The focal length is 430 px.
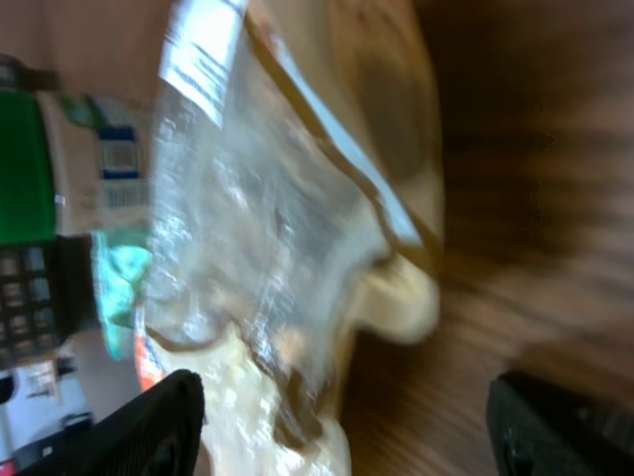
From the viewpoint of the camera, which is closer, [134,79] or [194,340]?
[194,340]

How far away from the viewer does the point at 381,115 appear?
0.075m

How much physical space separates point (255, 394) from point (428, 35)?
103 millimetres

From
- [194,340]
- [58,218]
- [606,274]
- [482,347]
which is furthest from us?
[58,218]

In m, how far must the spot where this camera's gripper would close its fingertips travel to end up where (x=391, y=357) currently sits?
0.028

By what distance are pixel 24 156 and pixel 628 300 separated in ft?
0.656

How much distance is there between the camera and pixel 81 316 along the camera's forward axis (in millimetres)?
539

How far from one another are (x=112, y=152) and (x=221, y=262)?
10.1 centimetres

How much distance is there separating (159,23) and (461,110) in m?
0.180

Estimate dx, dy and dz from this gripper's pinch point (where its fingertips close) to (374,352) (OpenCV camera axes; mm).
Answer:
(10, -1, 29)

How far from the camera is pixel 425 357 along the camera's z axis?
0.355 ft

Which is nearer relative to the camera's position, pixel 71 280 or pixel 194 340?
pixel 194 340

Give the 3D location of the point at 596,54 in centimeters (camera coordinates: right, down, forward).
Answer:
(4.7, -3.1, 6.8)

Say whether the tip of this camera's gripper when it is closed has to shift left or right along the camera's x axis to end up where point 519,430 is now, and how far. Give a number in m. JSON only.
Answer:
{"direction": "right", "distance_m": 0.030}

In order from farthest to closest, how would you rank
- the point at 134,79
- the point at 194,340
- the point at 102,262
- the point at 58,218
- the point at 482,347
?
the point at 134,79
the point at 102,262
the point at 58,218
the point at 194,340
the point at 482,347

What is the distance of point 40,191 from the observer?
178mm

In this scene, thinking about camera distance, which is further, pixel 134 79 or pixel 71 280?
pixel 71 280

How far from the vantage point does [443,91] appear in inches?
3.65

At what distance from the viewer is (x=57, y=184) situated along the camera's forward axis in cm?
18.1

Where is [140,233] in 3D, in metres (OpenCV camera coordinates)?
(-0.089, -0.002, 0.224)

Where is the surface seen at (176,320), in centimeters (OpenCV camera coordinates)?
(-4.7, 2.8, 14.9)

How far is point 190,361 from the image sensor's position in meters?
0.146

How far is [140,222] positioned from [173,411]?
151 mm

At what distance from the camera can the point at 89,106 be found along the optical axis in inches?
7.60

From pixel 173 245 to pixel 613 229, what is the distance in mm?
120

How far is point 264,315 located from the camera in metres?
0.115

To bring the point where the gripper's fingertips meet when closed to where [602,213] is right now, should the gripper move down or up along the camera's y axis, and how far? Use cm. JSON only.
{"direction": "up", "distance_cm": 3.9}
